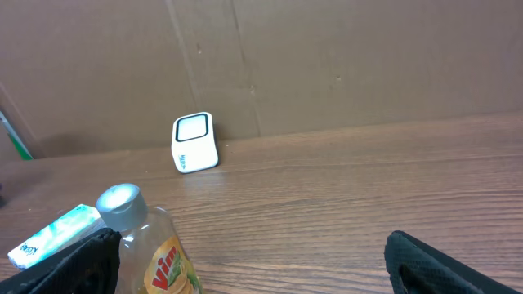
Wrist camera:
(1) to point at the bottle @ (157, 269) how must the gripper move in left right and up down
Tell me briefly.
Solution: 8.1 cm left and 10.4 cm down in the gripper frame.
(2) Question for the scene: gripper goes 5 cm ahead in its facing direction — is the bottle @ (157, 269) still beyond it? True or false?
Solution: true
